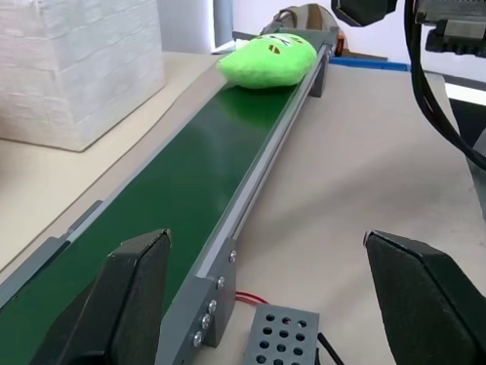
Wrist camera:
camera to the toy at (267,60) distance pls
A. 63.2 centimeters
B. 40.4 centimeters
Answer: B
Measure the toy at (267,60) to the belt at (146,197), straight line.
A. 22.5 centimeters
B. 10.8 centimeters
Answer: A
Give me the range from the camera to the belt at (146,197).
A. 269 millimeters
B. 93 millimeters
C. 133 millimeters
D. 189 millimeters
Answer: A
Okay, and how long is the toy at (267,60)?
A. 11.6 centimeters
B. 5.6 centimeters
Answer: A
